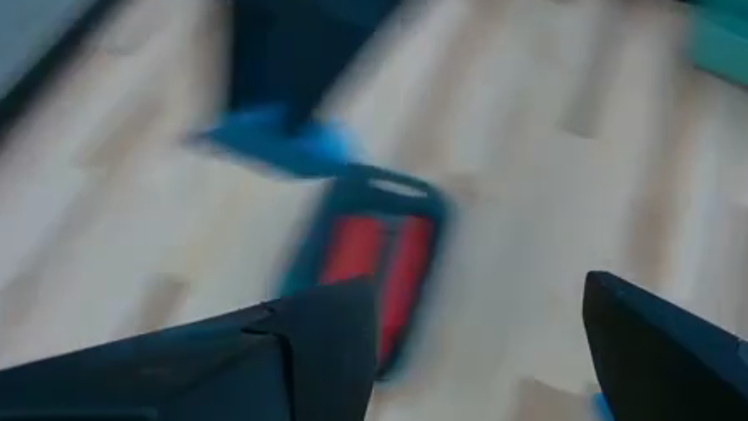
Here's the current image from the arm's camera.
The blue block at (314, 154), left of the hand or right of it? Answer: left
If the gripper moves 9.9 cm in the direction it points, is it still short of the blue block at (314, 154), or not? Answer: No.
